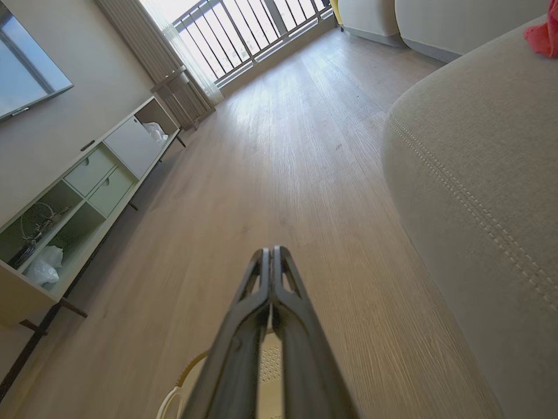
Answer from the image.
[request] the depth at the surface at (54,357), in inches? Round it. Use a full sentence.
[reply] The range from the camera to the surface at (54,357) is 45 in.
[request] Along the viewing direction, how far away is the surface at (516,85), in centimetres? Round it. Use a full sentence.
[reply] The surface at (516,85) appears at a camera distance of 28 cm.
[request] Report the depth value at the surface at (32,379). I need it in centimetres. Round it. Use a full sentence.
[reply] The distance from the camera to the surface at (32,379) is 110 cm.
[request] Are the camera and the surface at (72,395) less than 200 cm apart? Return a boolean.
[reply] True
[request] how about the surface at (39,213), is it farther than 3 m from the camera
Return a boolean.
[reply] False
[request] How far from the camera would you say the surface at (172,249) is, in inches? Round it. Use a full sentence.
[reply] Along the camera's viewing axis, the surface at (172,249) is 50 in out.
